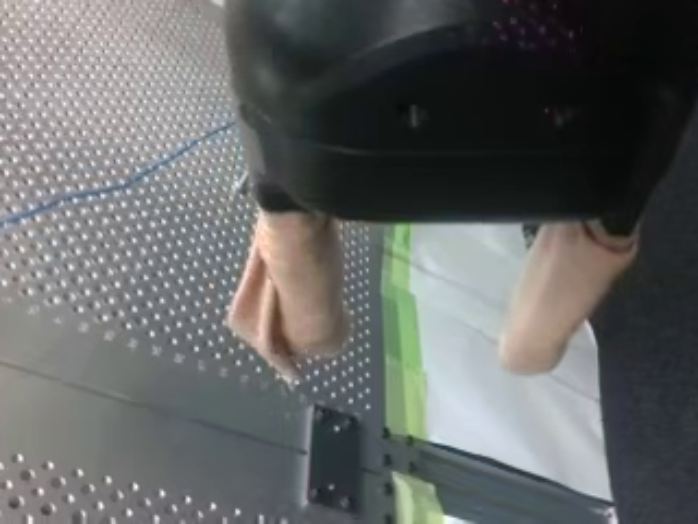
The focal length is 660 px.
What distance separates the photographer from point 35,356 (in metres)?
0.50

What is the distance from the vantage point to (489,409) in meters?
0.73

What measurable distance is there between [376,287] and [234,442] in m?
0.28

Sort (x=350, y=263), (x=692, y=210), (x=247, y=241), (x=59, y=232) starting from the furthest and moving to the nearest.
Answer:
(x=692, y=210), (x=350, y=263), (x=247, y=241), (x=59, y=232)

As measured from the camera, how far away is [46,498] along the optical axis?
1.442 ft

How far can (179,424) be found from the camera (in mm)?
521

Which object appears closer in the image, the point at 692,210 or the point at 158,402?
the point at 158,402

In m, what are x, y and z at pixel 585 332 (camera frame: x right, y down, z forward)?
(0.362, 0.108, 0.990)

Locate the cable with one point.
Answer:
(86, 195)

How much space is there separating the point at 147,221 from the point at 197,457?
0.25m

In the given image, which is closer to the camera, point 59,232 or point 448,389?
point 59,232

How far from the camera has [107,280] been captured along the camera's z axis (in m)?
0.58

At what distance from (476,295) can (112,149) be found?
0.47 metres

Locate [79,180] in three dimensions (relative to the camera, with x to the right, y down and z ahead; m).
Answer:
(-0.256, -0.078, 0.656)

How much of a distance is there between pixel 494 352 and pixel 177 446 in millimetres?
429

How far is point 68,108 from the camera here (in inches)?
28.05

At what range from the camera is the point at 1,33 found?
733 millimetres

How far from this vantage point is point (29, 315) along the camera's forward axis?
1.700 ft
